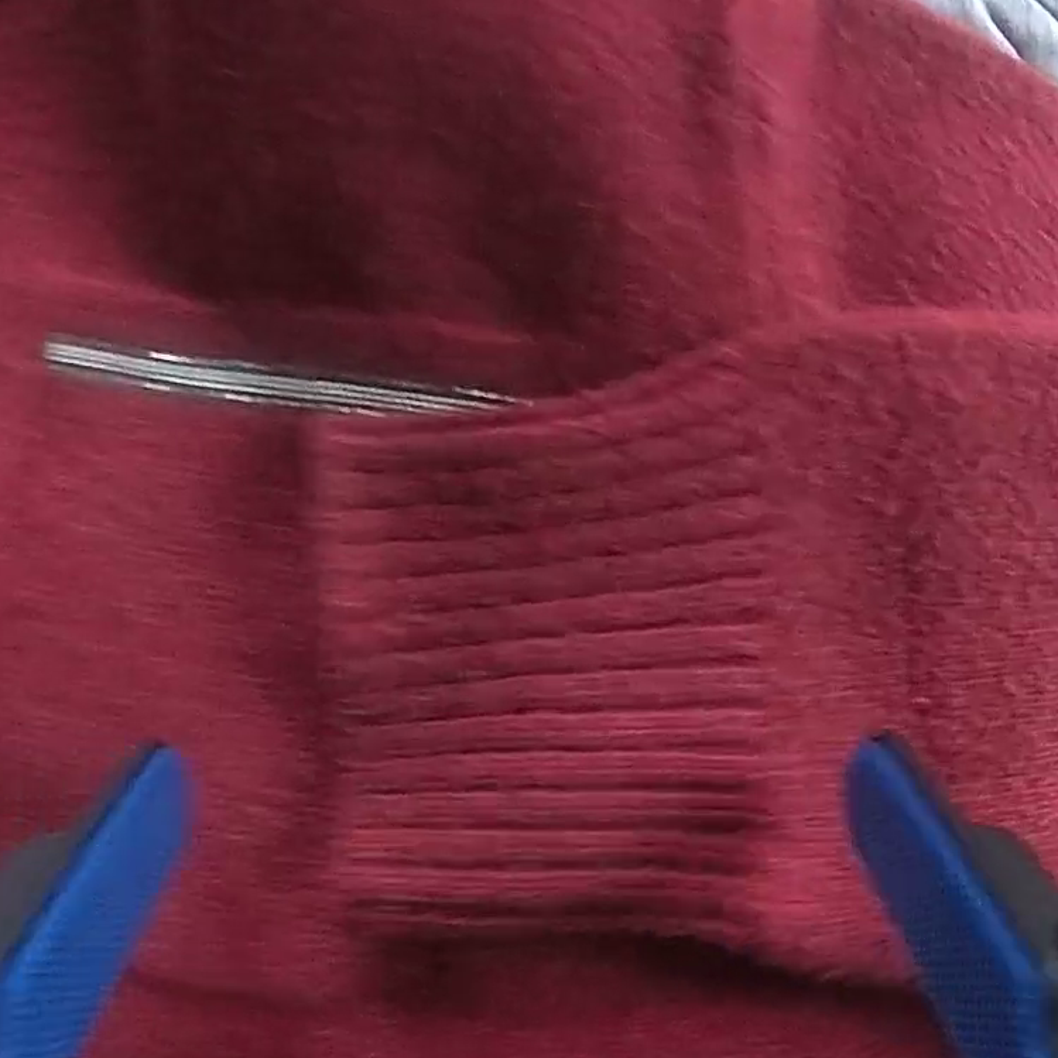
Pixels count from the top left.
Question: Estimate the camera's range to the ribbed hem seen at (x=547, y=592). Measure in inches.
Answer: 4.7

Question: Hey, how wide's the ribbed hem seen at (x=547, y=592)? Measure in inches.
Answer: 2.4

Question: What depth does the camera see the red sweater seen at (x=516, y=1031) at? Measure in inches.
Answer: 4.4

